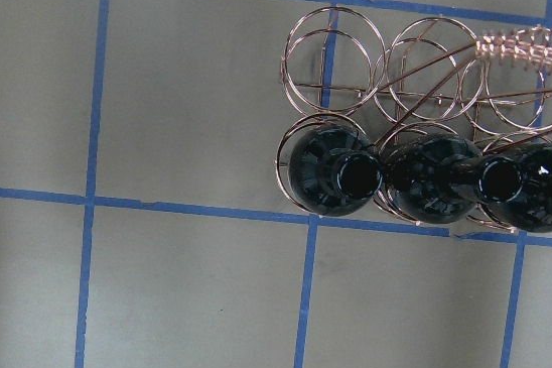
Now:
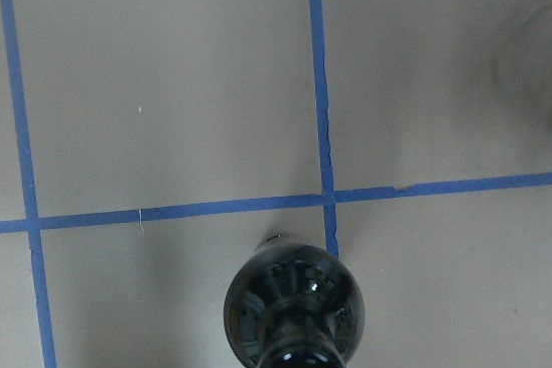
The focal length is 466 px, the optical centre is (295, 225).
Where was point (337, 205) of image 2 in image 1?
[96, 206]
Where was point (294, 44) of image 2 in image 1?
[79, 82]
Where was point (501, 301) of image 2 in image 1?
[210, 301]
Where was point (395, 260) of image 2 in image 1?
[133, 256]
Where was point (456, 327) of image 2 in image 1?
[174, 314]
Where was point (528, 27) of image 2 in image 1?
[259, 100]
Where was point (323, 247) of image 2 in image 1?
[80, 236]
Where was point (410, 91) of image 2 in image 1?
[162, 131]
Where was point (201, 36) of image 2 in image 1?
[11, 63]
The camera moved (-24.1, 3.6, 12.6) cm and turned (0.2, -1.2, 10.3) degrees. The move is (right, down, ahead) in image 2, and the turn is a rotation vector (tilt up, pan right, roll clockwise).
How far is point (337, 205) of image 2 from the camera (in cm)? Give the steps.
In image 1: (96, 206)
Lens distortion: small
Without the rotation = (96, 206) rotated by (-0.2, 1.2, -10.3) degrees = (107, 242)
Disparity in x = 107 − 337 = -230 px
Pixels from centre = 107 − 295 = -188 px
Depth = (focal length × move right − pixels from centre × move ahead) / disparity = (466 × (-24.1) − (-188) × 12.6) / (-230) = (-11230.6 − (-2368.8)) / (-230) = -8861.8 / (-230) = 38.5 cm
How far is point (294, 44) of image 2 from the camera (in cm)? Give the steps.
In image 1: (79, 82)
Lens distortion: small
Without the rotation = (79, 82) rotated by (-0.2, 1.2, -10.3) degrees = (69, 125)
Disparity in x = 69 − 294 = -225 px
Pixels from centre = 69 − 295 = -226 px
Depth = (focal length × move right − pixels from centre × move ahead) / disparity = (466 × (-24.1) − (-226) × 12.6) / (-225) = (-11230.6 − (-2847.6)) / (-225) = -8383 / (-225) = 37.3 cm
